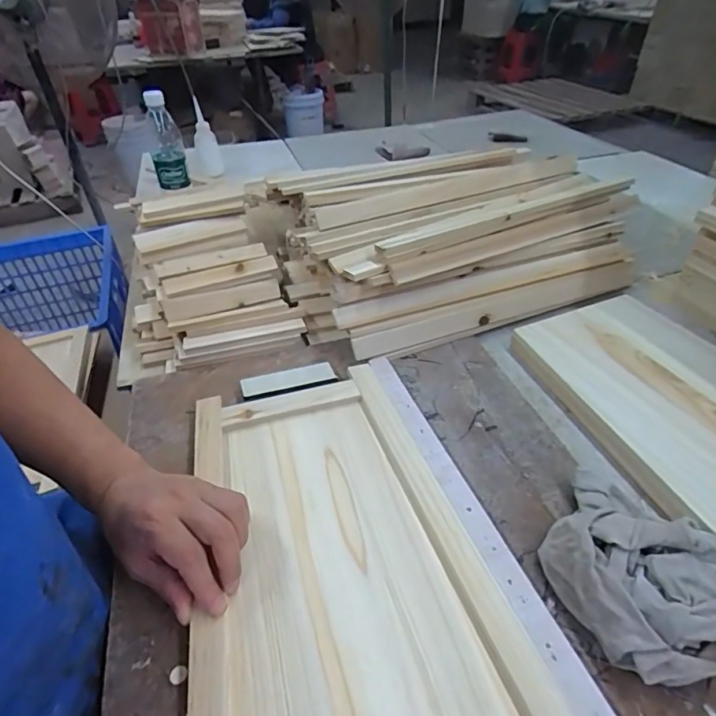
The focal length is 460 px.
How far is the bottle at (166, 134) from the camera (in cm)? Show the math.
Endpoints: (156, 89), (174, 190)
Real size ≈ 19.3 cm
Size in pixels = √((174 - 156)² + (190 - 89)²) = 103 px
Distance from the camera = focal length · real size / size in pixels = 460 · 19.3 / 103 = 86.2 cm
